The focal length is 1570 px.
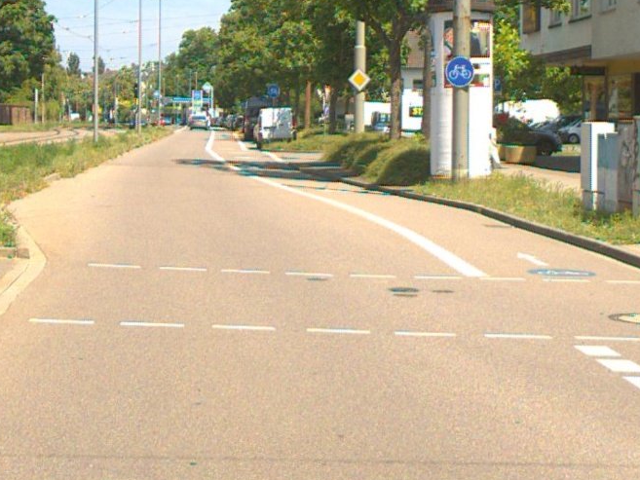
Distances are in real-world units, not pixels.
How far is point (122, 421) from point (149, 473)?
1.19 m

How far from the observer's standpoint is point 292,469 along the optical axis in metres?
7.25

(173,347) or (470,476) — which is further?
(173,347)

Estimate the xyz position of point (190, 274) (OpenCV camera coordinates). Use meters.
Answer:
(-1.32, 0.33, 16.05)

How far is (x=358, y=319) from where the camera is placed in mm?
12956

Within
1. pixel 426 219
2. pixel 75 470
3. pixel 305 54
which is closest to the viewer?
pixel 75 470

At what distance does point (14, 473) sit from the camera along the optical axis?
707 cm

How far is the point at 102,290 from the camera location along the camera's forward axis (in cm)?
1431

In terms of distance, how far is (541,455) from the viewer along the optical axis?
7737 mm

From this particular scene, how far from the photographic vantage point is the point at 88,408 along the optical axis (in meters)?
8.66

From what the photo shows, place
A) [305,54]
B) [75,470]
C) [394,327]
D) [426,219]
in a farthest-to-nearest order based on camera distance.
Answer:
1. [305,54]
2. [426,219]
3. [394,327]
4. [75,470]

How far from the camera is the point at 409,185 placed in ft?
118

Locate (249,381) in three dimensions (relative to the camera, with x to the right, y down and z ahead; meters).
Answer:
(-0.43, 0.83, 9.75)

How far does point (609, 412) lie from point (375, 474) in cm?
235

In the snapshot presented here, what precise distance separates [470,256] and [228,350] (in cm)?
847

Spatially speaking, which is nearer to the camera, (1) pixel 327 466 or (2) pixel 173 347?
(1) pixel 327 466

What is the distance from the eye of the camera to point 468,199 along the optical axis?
31.1 metres

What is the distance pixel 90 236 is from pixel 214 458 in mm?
12939

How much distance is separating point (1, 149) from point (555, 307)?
89.1 ft

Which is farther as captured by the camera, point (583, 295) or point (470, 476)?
point (583, 295)

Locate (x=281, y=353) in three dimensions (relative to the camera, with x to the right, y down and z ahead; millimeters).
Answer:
(-272, 744, 10912)

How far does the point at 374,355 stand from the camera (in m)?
10.9

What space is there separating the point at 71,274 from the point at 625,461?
894 centimetres
